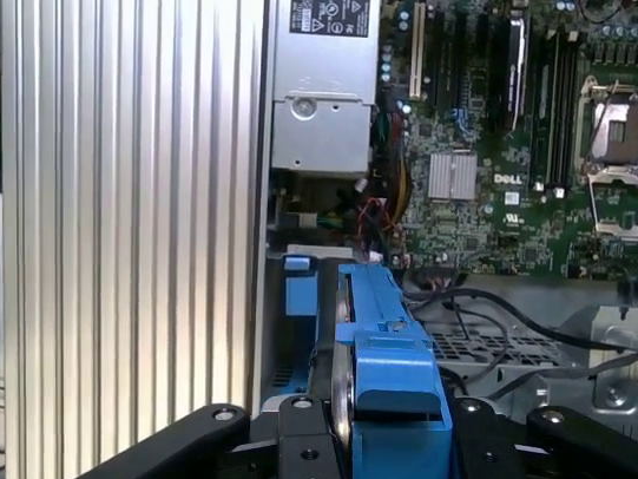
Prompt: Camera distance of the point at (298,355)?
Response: It's roughly 39.9 centimeters from the lens.

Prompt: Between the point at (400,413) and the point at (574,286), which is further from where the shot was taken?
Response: The point at (574,286) is deeper.

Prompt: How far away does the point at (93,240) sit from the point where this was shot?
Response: Somewhere near 49.8 centimeters.

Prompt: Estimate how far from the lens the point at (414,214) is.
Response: I'd estimate 45.0 centimeters.

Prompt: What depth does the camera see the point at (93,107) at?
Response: The point at (93,107) sits about 48.4 centimeters away.

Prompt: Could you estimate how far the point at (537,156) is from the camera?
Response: Depth: 43.7 centimeters.

